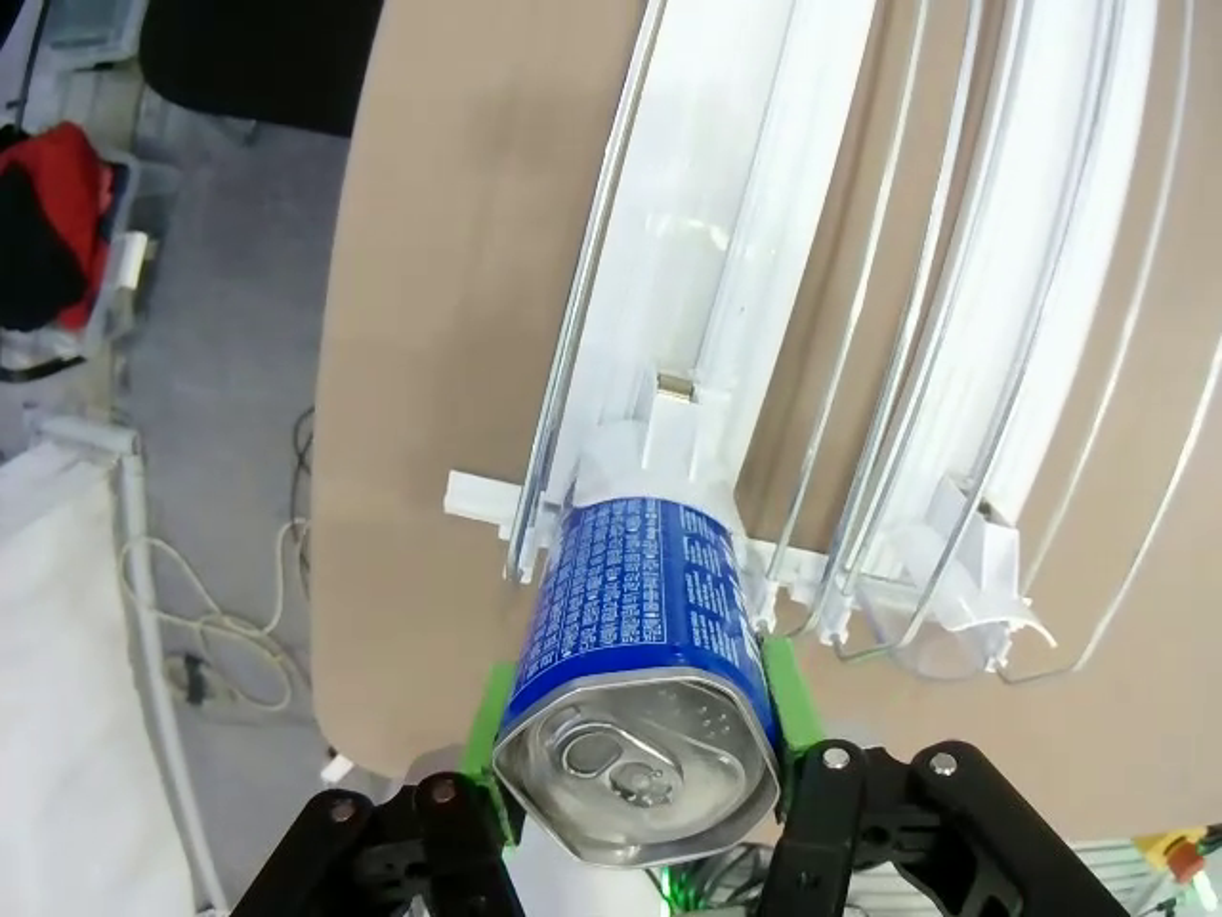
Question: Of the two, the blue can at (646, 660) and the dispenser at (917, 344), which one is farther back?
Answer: Looks like the dispenser.

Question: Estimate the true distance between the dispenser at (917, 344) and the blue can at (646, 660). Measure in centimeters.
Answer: Roughly 17.0 cm.

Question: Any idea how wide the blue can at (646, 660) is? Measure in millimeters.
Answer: About 45 mm, judging by the image.

